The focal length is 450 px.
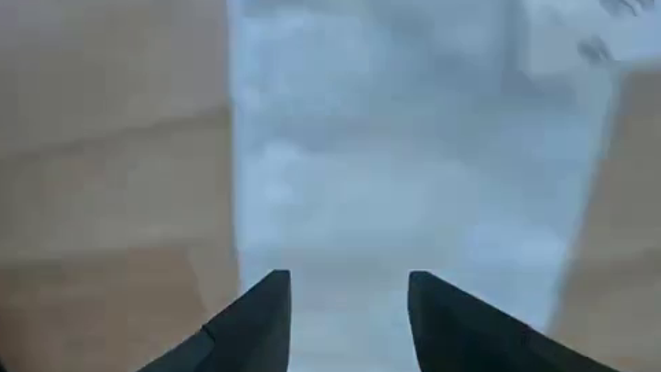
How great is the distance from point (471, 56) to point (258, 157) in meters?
0.082

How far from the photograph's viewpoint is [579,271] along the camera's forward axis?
182 mm

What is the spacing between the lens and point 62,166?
171 millimetres

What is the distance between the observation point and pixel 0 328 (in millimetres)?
197

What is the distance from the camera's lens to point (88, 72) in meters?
0.160

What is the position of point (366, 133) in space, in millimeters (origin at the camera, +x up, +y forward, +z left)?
(19, 163, -13)

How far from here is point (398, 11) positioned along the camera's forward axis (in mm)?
150

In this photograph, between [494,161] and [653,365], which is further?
[653,365]

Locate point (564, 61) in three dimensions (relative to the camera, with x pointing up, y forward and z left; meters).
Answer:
(0.041, 0.154, -0.078)

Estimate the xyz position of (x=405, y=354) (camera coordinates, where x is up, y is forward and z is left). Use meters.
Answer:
(-0.074, 0.193, -0.033)

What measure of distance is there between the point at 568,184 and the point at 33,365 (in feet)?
0.827

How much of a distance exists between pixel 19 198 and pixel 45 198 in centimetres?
1.2

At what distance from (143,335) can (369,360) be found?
0.104 metres

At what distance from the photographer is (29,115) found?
0.166 m

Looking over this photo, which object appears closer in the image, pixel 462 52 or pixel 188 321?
pixel 462 52

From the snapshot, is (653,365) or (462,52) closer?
(462,52)

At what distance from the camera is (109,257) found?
0.183 metres

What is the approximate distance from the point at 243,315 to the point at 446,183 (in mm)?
112

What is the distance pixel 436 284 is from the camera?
0.308 ft

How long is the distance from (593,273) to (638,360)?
51 mm

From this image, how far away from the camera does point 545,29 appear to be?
0.496ft
